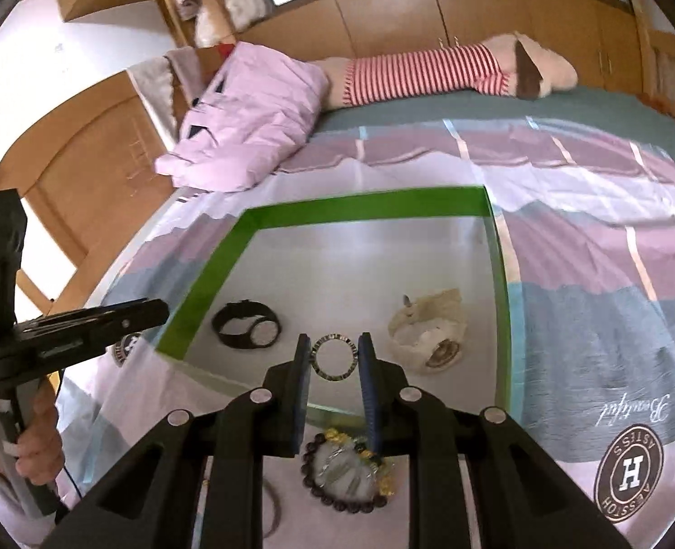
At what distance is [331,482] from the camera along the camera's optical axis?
0.16 metres

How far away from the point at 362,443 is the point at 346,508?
54 mm

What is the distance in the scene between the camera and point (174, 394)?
255mm

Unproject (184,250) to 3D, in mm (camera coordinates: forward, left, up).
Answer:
(457, 281, 44)

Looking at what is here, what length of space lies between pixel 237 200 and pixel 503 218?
0.48 meters

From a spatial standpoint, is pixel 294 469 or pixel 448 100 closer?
pixel 294 469

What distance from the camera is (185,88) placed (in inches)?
25.56

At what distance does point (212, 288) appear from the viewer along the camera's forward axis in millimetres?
282

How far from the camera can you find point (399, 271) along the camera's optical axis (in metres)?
0.28

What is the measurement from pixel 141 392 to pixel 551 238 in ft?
1.69

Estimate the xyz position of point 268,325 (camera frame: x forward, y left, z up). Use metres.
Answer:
(0.257, 0.066, -0.049)

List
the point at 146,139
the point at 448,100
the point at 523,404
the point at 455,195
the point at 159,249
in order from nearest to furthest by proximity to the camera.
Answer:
the point at 523,404, the point at 455,195, the point at 159,249, the point at 146,139, the point at 448,100

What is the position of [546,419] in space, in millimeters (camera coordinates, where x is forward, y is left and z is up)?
(133, -144, -100)

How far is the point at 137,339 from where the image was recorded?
1.133ft

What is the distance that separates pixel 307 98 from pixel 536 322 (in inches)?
29.10

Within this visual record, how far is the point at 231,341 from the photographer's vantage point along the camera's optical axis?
0.26 meters

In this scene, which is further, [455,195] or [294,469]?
[455,195]

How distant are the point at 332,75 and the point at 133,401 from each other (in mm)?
980

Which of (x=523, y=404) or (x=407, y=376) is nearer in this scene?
(x=523, y=404)

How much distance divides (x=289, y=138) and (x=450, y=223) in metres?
0.49

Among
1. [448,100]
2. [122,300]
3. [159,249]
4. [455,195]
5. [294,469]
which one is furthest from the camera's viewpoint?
[448,100]

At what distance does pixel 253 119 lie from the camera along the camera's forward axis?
56.6 centimetres

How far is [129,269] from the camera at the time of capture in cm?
52.7
